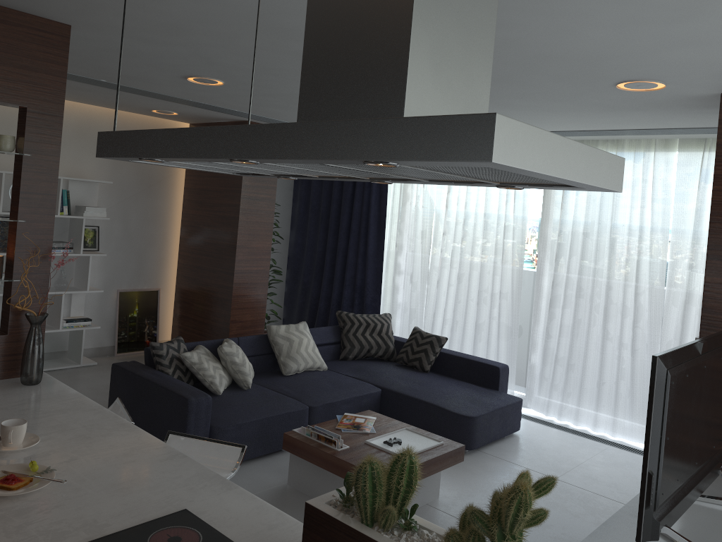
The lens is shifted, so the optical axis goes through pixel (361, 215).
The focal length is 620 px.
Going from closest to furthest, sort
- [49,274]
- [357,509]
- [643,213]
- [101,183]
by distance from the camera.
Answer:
[357,509] < [49,274] < [643,213] < [101,183]

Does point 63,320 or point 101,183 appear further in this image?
point 101,183

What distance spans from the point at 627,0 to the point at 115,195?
557 centimetres

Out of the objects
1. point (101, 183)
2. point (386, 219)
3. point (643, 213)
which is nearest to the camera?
point (643, 213)

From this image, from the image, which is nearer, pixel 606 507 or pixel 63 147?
pixel 606 507

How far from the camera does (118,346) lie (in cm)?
656

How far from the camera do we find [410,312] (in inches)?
269

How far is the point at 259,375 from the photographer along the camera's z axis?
5199 mm

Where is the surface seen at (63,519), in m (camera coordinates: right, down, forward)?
(-0.87, 0.89, 1.82)

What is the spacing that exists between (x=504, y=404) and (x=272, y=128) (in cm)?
449

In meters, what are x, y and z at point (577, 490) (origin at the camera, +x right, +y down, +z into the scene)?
(1.45, 1.84, 4.18)

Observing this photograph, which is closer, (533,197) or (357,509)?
(357,509)

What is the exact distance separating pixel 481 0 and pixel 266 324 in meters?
7.23

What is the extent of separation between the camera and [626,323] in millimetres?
5309

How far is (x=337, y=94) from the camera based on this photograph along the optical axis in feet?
3.50

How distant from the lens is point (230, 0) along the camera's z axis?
2569 mm

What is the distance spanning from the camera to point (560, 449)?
4921mm

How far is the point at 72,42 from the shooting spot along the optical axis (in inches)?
140

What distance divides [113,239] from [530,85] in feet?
15.4

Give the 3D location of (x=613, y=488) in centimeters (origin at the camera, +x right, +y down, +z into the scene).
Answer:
(173, 187, 427)

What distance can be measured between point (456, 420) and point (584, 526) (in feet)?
3.98

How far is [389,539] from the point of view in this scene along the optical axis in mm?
1470

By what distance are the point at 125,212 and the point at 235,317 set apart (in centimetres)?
165
